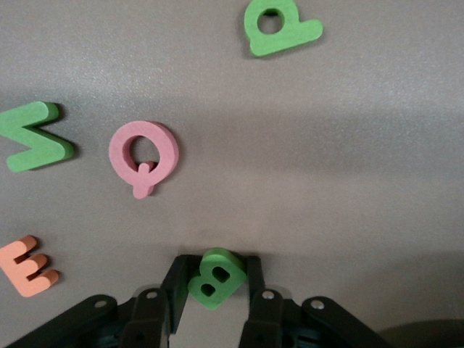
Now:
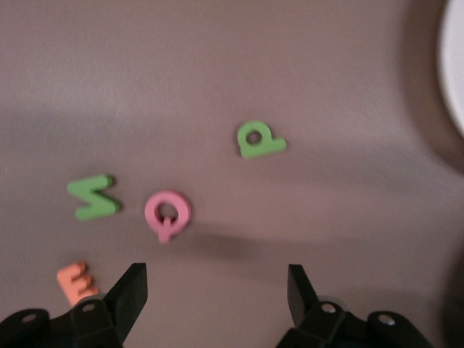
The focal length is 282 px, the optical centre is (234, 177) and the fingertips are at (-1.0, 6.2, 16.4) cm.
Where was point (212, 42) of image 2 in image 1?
out of view
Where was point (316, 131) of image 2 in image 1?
[369, 7]
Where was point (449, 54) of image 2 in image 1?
out of view
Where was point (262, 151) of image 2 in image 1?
[284, 43]
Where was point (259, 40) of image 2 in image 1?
out of view
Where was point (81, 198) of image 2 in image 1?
[13, 139]
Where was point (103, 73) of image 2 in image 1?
out of view
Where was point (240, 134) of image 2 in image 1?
[249, 18]
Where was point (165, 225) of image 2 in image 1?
[142, 171]
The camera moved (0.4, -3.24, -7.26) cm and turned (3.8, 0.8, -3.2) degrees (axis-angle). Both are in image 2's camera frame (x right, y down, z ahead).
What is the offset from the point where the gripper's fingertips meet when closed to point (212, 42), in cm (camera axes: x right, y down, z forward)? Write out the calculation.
In image 1: out of view, so can't triangulate
Estimated depth ~ 19.6 cm
Right of the camera = (x - centre x) * depth / focal length = (212 - 234) * 19.6 / 282 = -1.5 cm
Down from the camera = (y - centre y) * depth / focal length = (42 - 177) * 19.6 / 282 = -9.4 cm
Offset = (right, down, depth) - fingertips = (-1.5, -9.4, 19.6) - (-1.0, 6.2, 16.4) = (-0.5, -15.6, 3.2) cm
Would the fingertips close on that exact spot? no
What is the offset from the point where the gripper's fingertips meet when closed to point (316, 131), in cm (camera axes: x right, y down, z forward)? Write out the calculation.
In image 1: (369, 7)
Lens distortion: small
With the camera's turn undone = (369, 7) rotated by (-3.8, -0.8, 3.2) degrees = (368, 40)
Shift in y = 40 - 131 = -91 px
Pixels from centre = 40 - 177 = -137 px
Depth = (focal length * move down - pixels from centre * move ahead) / shift = (282 * (-3.24) - (-137) * (-7.26)) / (-91) = (-913.68 - 994.62) / (-91) = -1908.3 / (-91) = 21.0 cm
Right of the camera = (x - centre x) * depth / focal length = (316 - 234) * 21.0 / 282 = 6.1 cm
Down from the camera = (y - centre y) * depth / focal length = (131 - 177) * 21.0 / 282 = -3.4 cm
Offset = (right, down, depth) - fingertips = (6.1, -3.4, 21.0) - (-1.0, 6.2, 16.4) = (7.1, -9.6, 4.6) cm
Would the fingertips close on that exact spot? no
